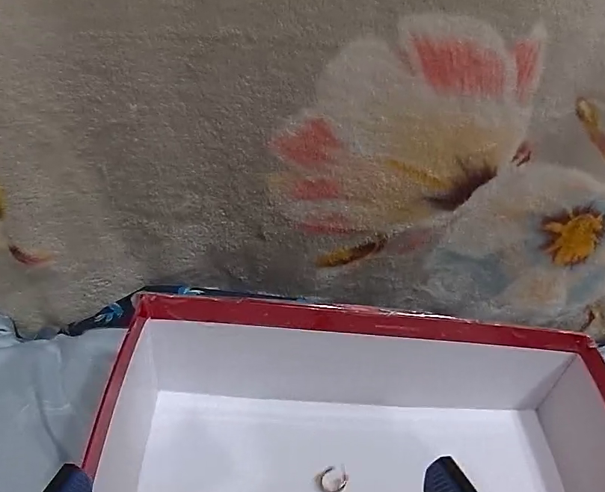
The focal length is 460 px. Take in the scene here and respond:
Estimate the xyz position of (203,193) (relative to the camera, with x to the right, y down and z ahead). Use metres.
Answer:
(-0.068, -0.038, 0.319)

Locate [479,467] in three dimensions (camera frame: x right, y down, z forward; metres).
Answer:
(0.134, 0.154, 0.290)

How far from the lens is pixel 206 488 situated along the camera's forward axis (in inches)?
9.87

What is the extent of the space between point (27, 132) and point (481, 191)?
12.87 inches

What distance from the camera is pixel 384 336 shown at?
288mm

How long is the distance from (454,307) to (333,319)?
0.173m

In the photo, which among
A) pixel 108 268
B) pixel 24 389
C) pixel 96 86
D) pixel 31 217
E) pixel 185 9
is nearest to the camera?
pixel 185 9

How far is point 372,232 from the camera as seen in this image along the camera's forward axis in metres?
0.347

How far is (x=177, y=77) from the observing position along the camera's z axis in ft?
0.869

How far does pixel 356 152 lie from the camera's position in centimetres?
30.3

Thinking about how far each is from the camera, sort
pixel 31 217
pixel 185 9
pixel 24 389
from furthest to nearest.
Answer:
pixel 31 217 → pixel 24 389 → pixel 185 9

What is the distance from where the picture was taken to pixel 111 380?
0.207 m

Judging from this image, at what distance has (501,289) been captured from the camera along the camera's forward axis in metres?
0.386

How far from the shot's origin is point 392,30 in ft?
0.824

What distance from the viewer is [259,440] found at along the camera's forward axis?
0.288 metres

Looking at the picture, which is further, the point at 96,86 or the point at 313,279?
the point at 313,279

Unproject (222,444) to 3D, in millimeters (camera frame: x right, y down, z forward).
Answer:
(-52, 130, 280)

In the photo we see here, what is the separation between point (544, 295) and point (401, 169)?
199 millimetres

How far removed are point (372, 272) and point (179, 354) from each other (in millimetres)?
170

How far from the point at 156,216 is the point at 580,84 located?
32.5cm

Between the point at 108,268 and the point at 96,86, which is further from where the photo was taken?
the point at 108,268

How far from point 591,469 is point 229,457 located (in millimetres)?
262

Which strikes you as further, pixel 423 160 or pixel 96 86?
pixel 423 160
